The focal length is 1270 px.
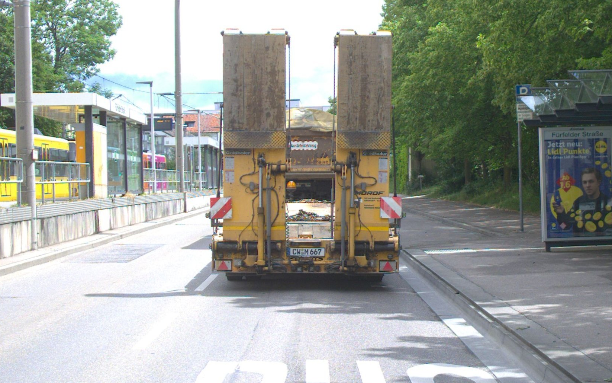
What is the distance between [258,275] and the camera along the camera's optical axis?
16756 mm

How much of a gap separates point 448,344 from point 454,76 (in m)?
24.5

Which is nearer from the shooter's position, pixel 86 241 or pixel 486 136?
pixel 86 241

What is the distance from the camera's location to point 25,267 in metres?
20.6

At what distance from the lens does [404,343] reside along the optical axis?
11.9 m

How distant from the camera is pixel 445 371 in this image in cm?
1026

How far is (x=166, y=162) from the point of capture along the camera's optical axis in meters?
45.3

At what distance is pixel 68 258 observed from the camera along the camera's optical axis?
24.0 metres

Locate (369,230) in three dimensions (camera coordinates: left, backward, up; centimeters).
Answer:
(-83, -1666, -51)

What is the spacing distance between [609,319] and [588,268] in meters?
6.35

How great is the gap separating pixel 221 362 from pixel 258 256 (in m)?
6.21

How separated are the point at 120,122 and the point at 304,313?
2157 centimetres

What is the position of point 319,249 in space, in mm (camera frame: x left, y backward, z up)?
(-173, -16809, -763)

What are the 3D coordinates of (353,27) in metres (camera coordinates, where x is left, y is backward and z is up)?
(-0.61, -16.57, 2.12)

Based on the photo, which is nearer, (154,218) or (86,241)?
(86,241)

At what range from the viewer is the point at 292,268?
1664 centimetres

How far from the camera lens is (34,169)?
24711mm

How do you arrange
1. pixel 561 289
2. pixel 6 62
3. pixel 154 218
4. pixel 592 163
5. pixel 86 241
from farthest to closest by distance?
pixel 6 62 > pixel 154 218 > pixel 86 241 > pixel 592 163 > pixel 561 289

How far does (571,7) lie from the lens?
62.9 ft

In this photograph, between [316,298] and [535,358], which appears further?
[316,298]

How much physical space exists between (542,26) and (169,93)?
33949 millimetres

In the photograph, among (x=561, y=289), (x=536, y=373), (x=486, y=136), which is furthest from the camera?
(x=486, y=136)

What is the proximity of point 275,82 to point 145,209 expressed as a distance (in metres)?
22.7
